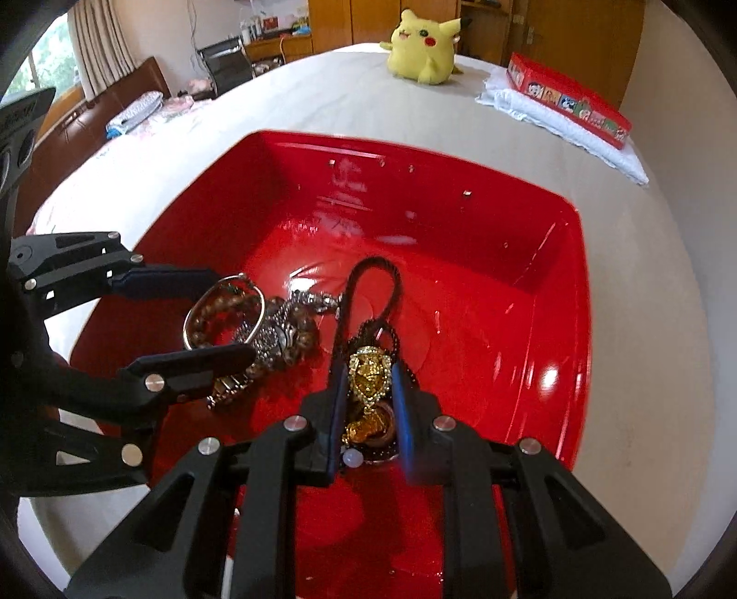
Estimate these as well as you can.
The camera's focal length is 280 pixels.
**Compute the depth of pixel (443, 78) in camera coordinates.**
Judging by eye, pixel (443, 78) is 38.8 cm from the camera.

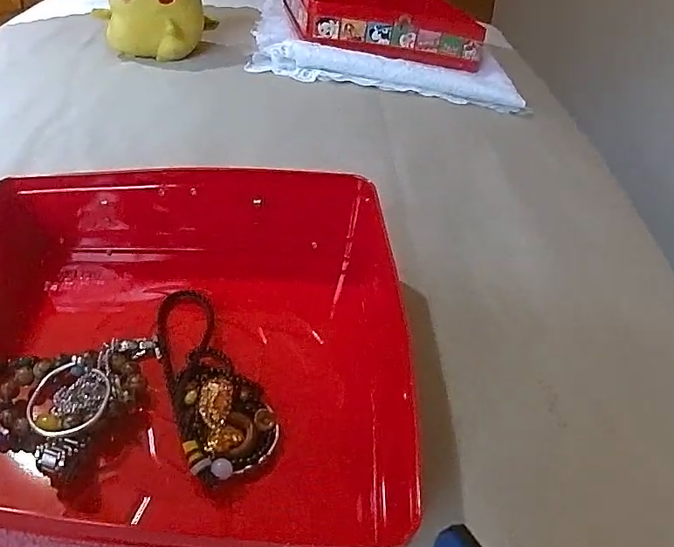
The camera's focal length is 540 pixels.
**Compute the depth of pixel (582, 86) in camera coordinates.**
Judging by eye, pixel (582, 86) is 160.4 cm from the camera.

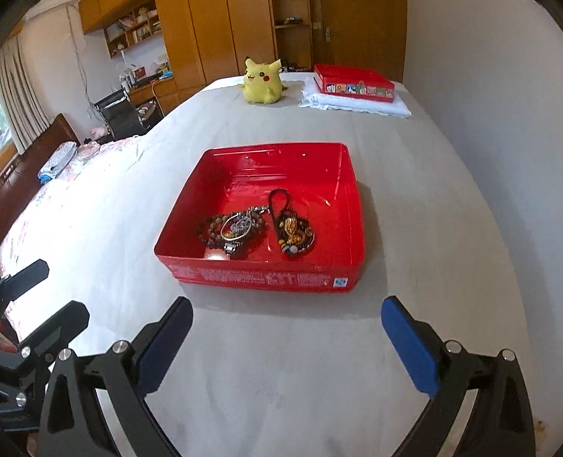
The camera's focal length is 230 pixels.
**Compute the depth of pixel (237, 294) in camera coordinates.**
Judging by eye, pixel (237, 294) is 27.7 cm from the camera.

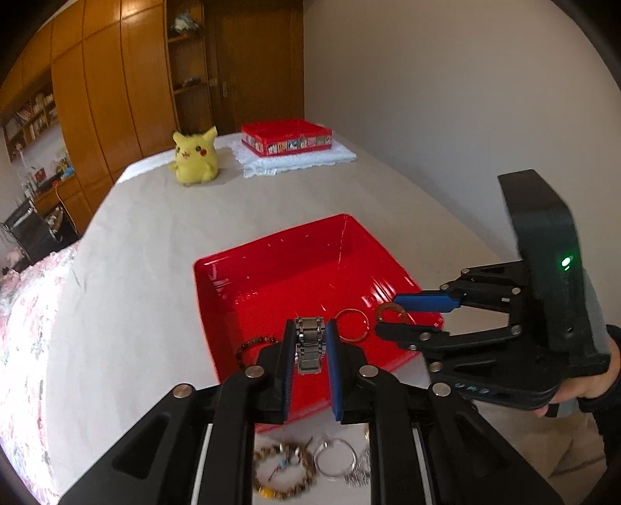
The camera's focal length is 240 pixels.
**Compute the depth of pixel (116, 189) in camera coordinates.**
Judging by eye, pixel (116, 189) is 63.7 cm from the camera.

